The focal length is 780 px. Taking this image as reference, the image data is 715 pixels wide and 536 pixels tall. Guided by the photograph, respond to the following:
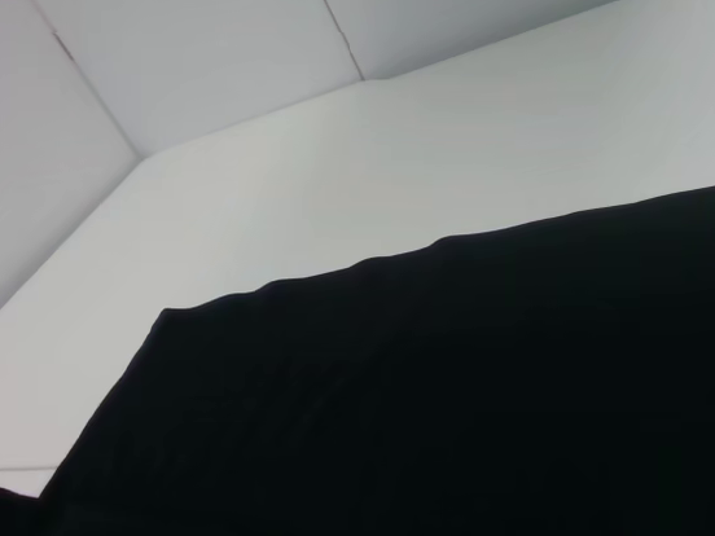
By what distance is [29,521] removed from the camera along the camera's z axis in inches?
20.33

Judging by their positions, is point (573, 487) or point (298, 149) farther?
point (298, 149)

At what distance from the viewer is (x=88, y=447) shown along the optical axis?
59.3 centimetres

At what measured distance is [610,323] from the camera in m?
0.437

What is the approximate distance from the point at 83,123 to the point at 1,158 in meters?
0.137

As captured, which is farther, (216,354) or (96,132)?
(96,132)

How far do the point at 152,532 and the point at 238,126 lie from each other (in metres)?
0.710

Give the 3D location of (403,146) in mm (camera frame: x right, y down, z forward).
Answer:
(45, -119, 769)

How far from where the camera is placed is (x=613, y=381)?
403 millimetres

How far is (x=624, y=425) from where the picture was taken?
0.378m

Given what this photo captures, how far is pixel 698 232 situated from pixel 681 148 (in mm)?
104

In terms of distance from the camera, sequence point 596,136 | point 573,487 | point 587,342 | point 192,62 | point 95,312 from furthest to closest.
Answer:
point 192,62 > point 95,312 > point 596,136 > point 587,342 > point 573,487

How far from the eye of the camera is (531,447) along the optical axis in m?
0.394

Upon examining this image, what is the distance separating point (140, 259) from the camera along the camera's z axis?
2.813 feet

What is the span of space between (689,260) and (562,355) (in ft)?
0.305

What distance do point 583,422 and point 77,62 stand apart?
36.22 inches

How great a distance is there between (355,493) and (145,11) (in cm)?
76.6

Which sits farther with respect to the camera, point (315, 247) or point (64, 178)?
point (64, 178)

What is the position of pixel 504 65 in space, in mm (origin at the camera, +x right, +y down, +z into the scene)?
(152, -210, 815)

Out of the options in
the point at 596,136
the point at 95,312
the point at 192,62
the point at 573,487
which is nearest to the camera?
the point at 573,487

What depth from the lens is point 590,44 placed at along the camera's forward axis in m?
0.755

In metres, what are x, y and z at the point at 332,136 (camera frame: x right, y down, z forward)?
(-0.029, -0.149, 0.885)

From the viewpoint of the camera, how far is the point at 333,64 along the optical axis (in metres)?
0.966
